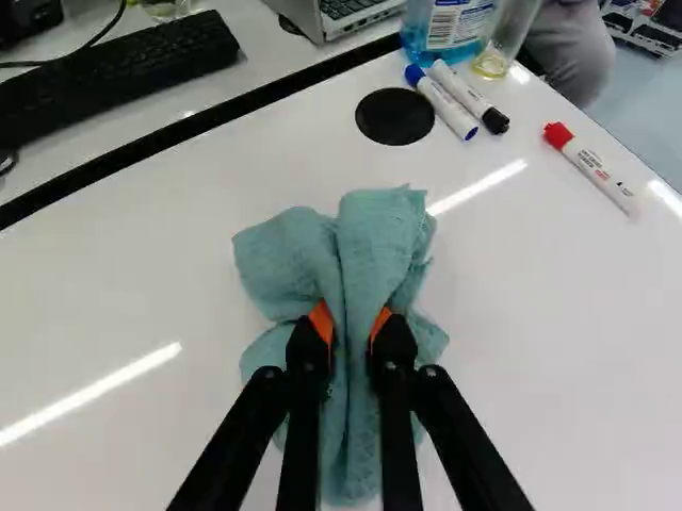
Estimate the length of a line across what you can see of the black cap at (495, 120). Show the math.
Actual span ≈ 3.0 cm
Edges: (486, 111), (505, 131)
Apparent span = √((505 − 486)² + (131 − 111)²) = 28 px
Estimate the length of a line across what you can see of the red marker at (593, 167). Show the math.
Actual span ≈ 11.8 cm
Edges: (547, 124), (637, 208)
Apparent span = √((637 − 547)² + (208 − 124)²) = 123 px
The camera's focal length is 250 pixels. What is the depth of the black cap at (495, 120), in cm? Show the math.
Distance from the camera = focal length × actual span / apparent span = 250 × 3.0 / 28 = 26.8 cm
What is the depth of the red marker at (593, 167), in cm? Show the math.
Distance from the camera = focal length × actual span / apparent span = 250 × 11.8 / 123 = 24.0 cm
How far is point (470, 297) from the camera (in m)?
0.215
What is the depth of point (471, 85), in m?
0.307
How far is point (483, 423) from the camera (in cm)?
18.2
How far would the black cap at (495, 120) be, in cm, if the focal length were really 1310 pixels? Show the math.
Distance from the camera = focal length × actual span / apparent span = 1310 × 3.0 / 28 = 140.4 cm
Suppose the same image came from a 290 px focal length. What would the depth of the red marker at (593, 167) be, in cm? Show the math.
Distance from the camera = focal length × actual span / apparent span = 290 × 11.8 / 123 = 27.8 cm
